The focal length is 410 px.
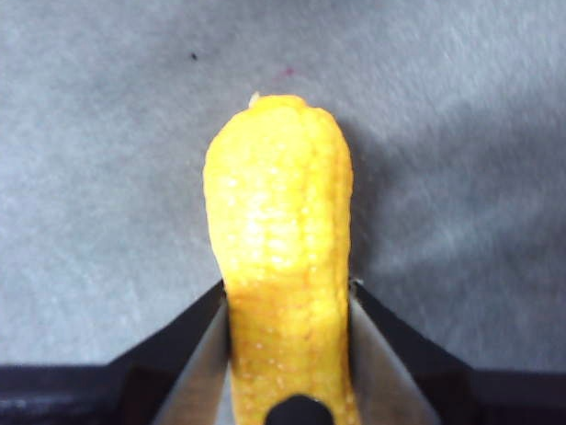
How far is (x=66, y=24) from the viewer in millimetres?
136

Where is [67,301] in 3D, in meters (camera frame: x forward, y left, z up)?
(0.140, 0.071, -0.029)

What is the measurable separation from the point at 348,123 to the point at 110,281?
0.309ft

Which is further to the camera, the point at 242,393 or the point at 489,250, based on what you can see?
the point at 489,250

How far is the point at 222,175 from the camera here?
10.4cm

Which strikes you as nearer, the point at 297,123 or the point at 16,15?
the point at 297,123

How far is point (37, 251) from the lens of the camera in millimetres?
140

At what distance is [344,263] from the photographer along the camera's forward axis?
0.356 feet

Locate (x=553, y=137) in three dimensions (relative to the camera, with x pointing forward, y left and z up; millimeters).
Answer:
(133, -88, 24)

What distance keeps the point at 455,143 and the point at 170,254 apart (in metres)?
0.100

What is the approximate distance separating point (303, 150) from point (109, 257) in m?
0.079

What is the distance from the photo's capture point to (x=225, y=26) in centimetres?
13.5

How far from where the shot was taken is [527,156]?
0.438 feet

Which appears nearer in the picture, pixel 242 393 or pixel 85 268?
pixel 242 393

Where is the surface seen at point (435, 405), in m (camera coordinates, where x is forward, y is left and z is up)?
(0.070, -0.026, -0.033)

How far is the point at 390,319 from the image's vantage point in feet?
0.337

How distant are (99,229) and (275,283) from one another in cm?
7.0

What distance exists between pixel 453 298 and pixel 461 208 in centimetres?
3.0

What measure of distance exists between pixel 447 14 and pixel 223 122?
8.0 cm

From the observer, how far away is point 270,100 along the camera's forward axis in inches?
4.29

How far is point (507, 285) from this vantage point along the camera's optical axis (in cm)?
13.5
